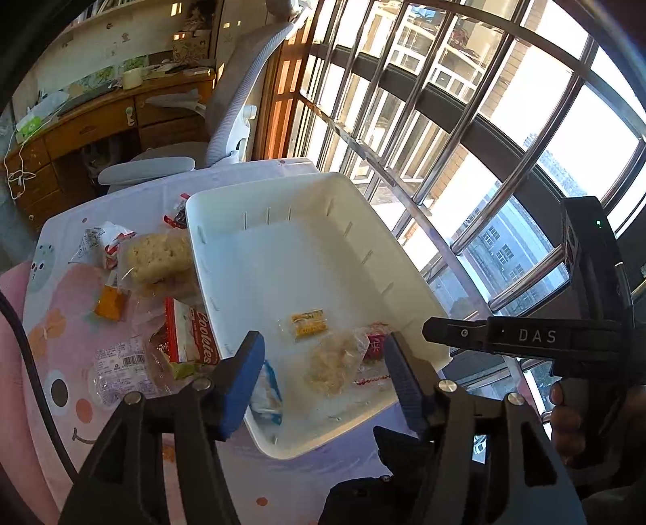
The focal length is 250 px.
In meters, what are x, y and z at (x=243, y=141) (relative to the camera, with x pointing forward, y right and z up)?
(0.642, -0.234, 0.397)

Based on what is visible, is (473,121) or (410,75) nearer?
(473,121)

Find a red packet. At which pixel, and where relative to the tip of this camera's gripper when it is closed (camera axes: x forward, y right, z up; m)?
(375, 342), offset (0.161, 0.066, -0.049)

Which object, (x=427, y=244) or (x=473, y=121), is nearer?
(x=473, y=121)

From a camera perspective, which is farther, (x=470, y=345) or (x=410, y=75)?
(x=410, y=75)

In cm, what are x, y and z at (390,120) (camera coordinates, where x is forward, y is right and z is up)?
(42.8, 14.1, 31.6)

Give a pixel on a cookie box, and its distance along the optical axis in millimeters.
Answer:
(194,334), 225 millimeters

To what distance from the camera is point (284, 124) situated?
0.778m

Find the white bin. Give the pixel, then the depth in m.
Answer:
(226, 211), 0.330 m

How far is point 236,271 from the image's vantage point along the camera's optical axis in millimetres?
335

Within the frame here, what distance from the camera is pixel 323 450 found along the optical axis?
0.236 meters

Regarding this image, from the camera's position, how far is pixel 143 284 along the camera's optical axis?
0.788ft

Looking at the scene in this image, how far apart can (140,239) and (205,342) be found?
151 mm

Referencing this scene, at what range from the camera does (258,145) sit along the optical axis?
87.2 cm

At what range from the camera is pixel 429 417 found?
2.55 inches

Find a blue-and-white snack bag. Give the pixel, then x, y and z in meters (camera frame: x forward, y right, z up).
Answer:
[265, 390], at (0.249, -0.062, -0.128)

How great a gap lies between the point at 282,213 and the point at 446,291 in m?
0.324

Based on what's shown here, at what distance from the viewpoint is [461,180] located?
34.0 centimetres

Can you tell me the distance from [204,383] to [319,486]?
0.815 ft

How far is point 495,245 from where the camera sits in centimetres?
31.4

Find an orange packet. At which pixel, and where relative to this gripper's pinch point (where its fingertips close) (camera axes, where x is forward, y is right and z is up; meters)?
(110, 300), offset (0.114, -0.285, -0.001)

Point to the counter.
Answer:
(81, 404)

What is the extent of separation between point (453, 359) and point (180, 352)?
48.9cm
